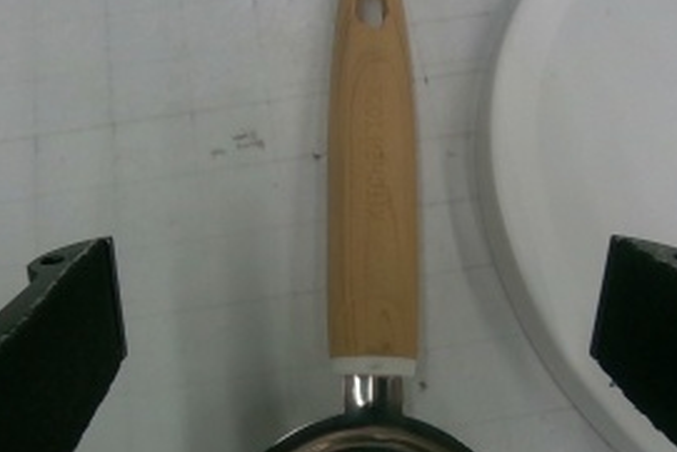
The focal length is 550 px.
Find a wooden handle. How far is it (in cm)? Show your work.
Pixel: (370, 96)
Edges: (331, 164), (415, 164)
Apparent size = 415 - 331 = 84 px
Real size ≈ 2.1 cm
Depth = focal length × real size / apparent size = 550 × 2.1 / 84 = 13.8 cm
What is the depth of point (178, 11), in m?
0.17
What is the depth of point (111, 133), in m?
0.16
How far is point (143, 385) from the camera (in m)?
0.14
